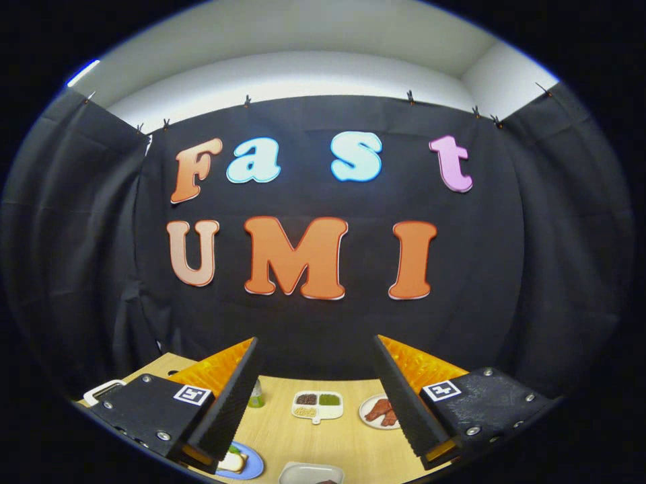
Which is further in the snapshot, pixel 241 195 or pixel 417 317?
pixel 241 195

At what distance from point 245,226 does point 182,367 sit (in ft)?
2.34

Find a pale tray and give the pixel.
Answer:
[310,472]

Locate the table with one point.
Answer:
[276,433]

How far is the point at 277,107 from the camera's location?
819 millimetres

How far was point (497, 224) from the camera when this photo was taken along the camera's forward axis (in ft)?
2.15

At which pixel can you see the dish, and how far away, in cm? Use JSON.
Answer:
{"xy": [317, 405], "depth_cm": 49.5}

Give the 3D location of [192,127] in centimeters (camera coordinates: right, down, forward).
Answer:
(-70.0, -72.9, 88.8)

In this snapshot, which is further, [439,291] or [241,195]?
[241,195]

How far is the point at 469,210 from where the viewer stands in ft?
2.21

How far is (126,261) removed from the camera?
78.7 cm

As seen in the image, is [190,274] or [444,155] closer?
[444,155]

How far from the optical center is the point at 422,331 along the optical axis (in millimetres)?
680

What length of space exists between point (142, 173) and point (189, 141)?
36.1 cm

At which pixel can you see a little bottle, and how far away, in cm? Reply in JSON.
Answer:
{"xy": [257, 396], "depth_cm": 46.7}

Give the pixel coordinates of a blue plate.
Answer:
(252, 467)

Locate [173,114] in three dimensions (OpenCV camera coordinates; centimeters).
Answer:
(-105.6, -107.4, 103.9)

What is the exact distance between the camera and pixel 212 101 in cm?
99.1

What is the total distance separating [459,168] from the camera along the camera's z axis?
0.69m

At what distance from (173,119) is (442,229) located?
5.770 feet

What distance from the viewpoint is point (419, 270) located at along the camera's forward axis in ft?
2.25

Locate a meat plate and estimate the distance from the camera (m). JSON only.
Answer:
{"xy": [376, 411], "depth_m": 0.444}

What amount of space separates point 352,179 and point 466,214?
17.35 inches
